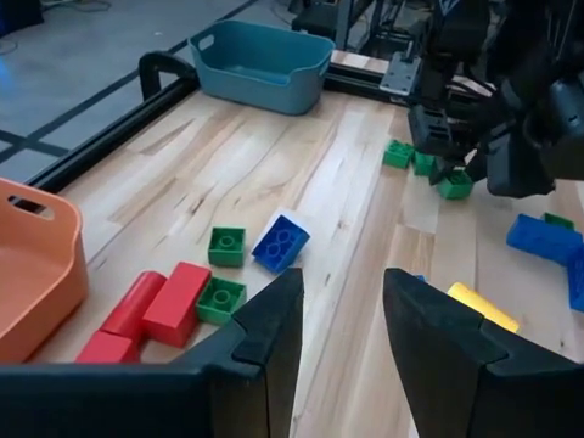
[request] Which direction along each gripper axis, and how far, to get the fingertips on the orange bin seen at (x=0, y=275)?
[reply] left 10.9 in / down 4.1 in / forward 8.1 in
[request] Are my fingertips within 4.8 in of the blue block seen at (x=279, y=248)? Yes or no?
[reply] no
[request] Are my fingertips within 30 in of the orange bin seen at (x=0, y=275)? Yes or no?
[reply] yes
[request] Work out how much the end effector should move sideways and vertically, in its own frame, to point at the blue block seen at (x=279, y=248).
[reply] left 1.4 in / down 3.8 in
